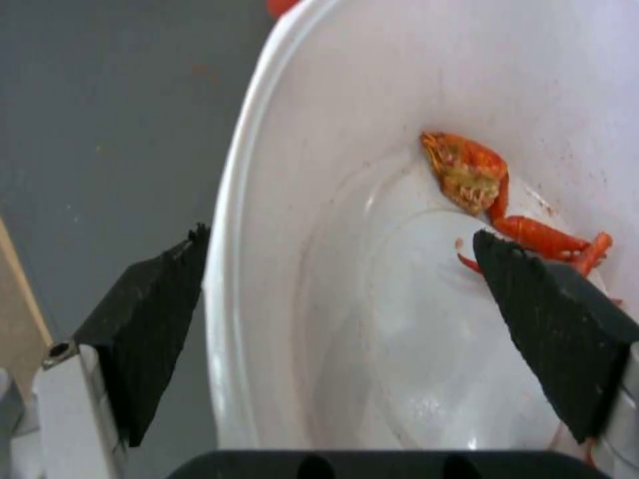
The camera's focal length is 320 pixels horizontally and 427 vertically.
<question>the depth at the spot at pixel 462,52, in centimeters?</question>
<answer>About 17.5 cm.</answer>
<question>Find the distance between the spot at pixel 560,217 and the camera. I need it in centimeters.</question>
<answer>About 20.5 cm.</answer>
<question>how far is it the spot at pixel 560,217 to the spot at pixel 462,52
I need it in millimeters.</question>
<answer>About 105 mm.</answer>
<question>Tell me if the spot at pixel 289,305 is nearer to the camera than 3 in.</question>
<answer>Nope.</answer>
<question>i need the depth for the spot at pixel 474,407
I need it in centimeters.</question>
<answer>About 16.7 cm.</answer>
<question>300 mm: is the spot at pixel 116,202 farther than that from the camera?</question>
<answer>Nope.</answer>
